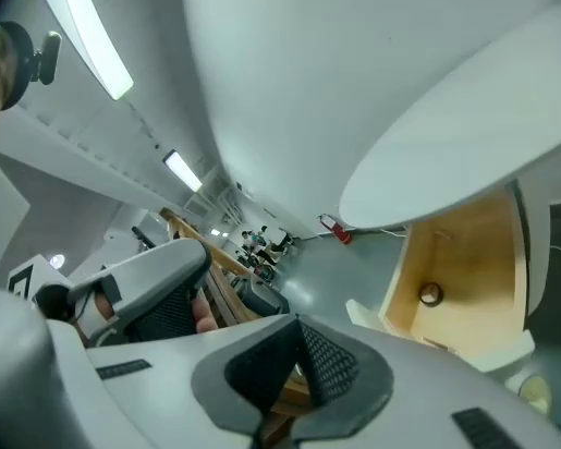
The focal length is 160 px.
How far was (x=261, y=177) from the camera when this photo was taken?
7.398 ft

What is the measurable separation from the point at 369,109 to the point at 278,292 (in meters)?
2.402

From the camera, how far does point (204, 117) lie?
179.7 cm

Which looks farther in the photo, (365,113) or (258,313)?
(258,313)

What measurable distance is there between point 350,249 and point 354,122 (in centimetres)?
148.0

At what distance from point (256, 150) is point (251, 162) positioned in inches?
15.00

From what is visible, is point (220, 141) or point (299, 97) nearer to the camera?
point (299, 97)

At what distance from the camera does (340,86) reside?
60.6cm

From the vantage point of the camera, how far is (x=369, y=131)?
697 mm

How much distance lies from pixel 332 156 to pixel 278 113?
0.482 metres

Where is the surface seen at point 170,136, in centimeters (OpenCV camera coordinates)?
(-152.3, -119.7, 194.9)

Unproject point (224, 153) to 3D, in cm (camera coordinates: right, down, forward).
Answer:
(-86.4, -109.1, 241.5)

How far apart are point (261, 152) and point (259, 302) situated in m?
1.736

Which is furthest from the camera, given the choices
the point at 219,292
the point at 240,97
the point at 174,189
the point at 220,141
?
the point at 174,189

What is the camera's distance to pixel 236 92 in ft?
3.587

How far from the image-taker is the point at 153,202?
2.258 m

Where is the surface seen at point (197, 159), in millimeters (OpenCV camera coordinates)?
(-1552, -1205, 2873)

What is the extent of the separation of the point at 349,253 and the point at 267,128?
1.562m

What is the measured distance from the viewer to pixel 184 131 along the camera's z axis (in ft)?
6.907

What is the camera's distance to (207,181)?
3.341 meters

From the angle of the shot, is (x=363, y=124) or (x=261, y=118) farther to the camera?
(x=261, y=118)

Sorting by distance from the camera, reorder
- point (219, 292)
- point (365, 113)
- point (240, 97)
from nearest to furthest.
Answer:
point (365, 113) → point (240, 97) → point (219, 292)

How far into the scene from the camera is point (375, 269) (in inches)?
49.85
